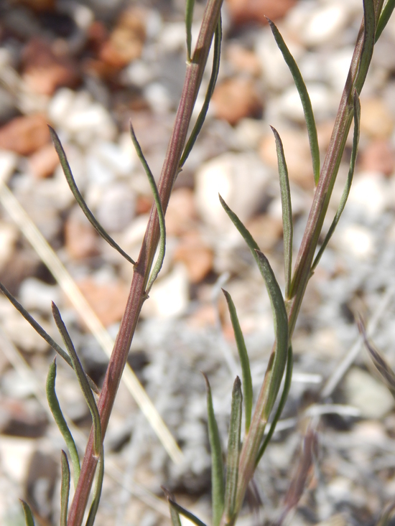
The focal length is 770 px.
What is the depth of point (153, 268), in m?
0.087
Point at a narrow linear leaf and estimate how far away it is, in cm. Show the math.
Pixel: (348, 180)
Opposite edges: (312, 272), (355, 90)
Span in the image = sqrt((355 - 312)^2 + (272 - 90)^2) = 187 px
Actual span ≈ 2.1 cm
Depth = focal length * actual span / span in the image = 770 * 2.1 / 187 = 8.6 cm
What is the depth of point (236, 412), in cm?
9.1
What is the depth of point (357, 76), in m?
0.084
